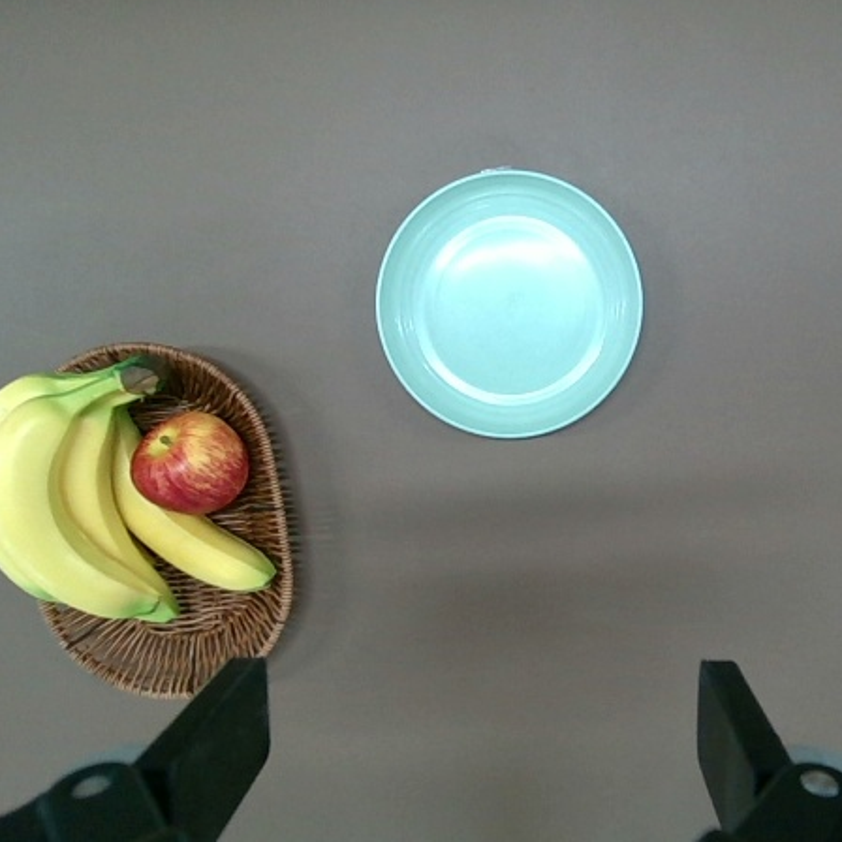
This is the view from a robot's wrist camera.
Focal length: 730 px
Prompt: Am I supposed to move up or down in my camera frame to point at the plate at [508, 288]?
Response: Seen from the hand camera, aiming at the plate at [508, 288] calls for a shift up.

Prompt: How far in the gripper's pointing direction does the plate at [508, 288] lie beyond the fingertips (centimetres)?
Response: The forward offset of the plate at [508, 288] from the gripper's fingertips along the approach axis is 40.6cm.

